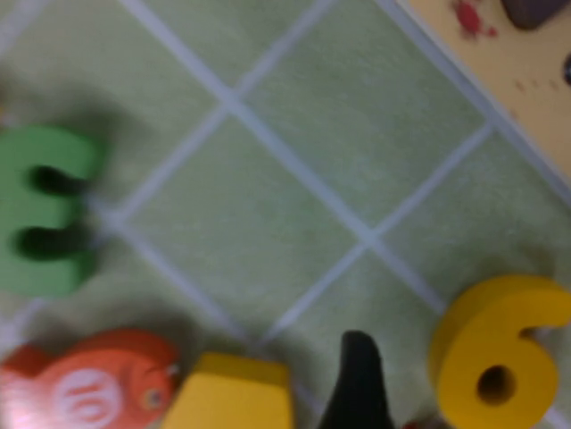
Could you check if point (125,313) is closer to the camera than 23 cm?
yes
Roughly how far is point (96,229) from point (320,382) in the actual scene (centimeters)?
8.2 cm
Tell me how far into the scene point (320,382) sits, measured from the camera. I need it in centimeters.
16.8 cm
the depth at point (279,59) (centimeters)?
15.0 cm
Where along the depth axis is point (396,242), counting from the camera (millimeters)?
160 mm
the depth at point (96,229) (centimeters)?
15.7 cm
